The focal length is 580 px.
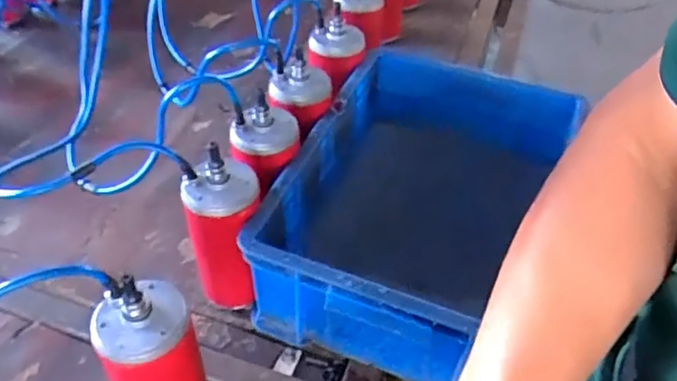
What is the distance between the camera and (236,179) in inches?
22.93

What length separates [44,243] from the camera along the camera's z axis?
740mm

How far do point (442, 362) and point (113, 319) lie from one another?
0.301m

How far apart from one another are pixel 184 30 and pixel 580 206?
0.958 m

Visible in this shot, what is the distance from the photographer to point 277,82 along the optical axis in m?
0.697

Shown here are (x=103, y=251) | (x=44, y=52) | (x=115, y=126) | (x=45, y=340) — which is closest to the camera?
(x=45, y=340)

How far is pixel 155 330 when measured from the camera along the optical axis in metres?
0.457

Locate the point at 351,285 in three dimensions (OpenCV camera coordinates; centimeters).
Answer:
(1.2, 8.5, 52.6)

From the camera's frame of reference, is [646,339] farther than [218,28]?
No

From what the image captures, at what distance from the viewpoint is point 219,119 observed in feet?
3.001

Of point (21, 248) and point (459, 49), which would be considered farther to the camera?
point (459, 49)

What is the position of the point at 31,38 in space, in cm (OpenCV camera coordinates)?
(-58.3, -28.8, 109.3)

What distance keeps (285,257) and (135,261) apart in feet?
0.880

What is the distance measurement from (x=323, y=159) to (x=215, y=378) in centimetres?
27.1

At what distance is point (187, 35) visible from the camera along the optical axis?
1.117 m

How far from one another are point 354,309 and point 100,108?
608 millimetres

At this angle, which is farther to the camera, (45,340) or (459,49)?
(459,49)

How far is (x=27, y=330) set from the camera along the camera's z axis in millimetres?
644

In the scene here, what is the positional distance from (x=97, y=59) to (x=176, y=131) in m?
0.251

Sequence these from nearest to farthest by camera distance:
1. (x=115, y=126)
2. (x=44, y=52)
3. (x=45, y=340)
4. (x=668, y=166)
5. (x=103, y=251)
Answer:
(x=668, y=166), (x=45, y=340), (x=103, y=251), (x=115, y=126), (x=44, y=52)

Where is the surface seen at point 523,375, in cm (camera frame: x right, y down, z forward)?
(11.1, 11.0, 35.2)

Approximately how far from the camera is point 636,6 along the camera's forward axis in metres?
2.490

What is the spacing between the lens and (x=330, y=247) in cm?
72.9
